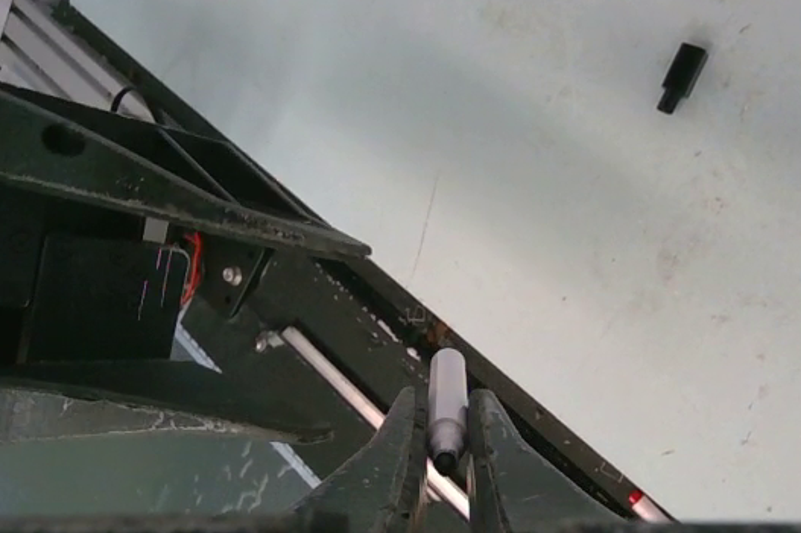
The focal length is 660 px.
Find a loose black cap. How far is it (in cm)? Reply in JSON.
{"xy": [680, 79], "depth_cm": 32.4}
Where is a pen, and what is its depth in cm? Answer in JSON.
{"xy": [446, 386], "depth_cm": 15.2}
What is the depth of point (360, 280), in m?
0.437
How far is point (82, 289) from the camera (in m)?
0.192
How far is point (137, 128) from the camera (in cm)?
19.6
